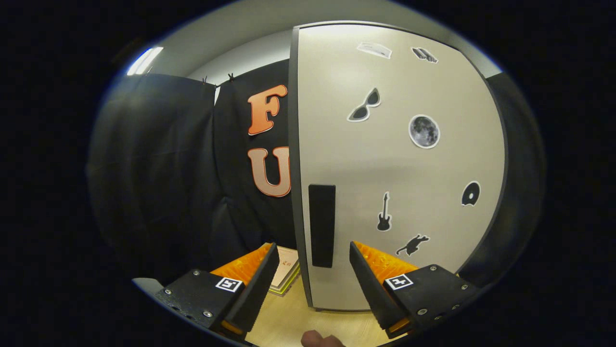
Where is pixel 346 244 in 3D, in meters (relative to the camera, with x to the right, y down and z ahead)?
(0.046, 0.102, 0.197)

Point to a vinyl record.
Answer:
(470, 193)

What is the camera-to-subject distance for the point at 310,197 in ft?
0.610

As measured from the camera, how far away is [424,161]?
0.483 ft

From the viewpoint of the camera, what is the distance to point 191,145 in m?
0.714

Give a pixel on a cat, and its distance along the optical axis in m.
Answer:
(413, 244), 0.171 m

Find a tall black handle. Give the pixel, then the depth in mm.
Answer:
[321, 225], 187 mm

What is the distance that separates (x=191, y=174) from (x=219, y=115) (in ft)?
1.573

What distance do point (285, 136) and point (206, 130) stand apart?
0.574 metres

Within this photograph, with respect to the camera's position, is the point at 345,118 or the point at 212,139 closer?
the point at 345,118

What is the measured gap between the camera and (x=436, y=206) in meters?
0.152

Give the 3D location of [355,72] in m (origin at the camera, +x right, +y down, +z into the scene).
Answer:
(0.052, -0.151, 0.143)

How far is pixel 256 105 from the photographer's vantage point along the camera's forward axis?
752mm

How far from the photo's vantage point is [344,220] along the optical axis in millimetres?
190

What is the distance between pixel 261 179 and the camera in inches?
32.04

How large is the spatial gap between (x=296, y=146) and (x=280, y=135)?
59.8 centimetres

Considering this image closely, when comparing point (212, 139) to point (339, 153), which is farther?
point (212, 139)

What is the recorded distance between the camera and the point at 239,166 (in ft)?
2.795

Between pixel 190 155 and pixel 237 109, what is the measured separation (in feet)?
1.425

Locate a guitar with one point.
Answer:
(383, 213)

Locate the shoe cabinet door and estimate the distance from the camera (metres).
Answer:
(400,163), 0.157 metres

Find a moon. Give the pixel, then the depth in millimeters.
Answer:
[424, 131], 139 millimeters
